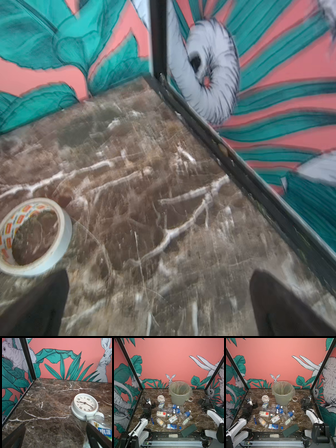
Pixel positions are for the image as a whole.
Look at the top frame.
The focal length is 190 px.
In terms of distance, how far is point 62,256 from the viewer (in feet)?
0.789

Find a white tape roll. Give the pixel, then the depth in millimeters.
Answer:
(30, 235), 254 millimeters

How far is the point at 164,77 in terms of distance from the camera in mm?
487

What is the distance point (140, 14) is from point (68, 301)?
48.1 cm

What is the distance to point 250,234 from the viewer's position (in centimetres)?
25.7

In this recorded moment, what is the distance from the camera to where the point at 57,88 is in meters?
0.394

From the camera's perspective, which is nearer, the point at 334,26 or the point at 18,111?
the point at 334,26

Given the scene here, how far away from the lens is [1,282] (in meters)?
0.224

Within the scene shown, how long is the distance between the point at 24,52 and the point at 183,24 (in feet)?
0.967

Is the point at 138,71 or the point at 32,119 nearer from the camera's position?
the point at 32,119

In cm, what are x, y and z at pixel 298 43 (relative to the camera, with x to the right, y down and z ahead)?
(14.0, -12.5, 21.6)

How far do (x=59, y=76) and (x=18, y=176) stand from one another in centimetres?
20.7

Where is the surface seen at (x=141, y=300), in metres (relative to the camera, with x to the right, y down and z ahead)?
(-0.032, 0.146, 0.217)

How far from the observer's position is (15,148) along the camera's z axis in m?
0.334

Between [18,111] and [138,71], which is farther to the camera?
[138,71]

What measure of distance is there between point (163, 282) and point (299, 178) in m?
0.235

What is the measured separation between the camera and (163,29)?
16.19 inches

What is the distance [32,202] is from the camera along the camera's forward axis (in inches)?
10.05
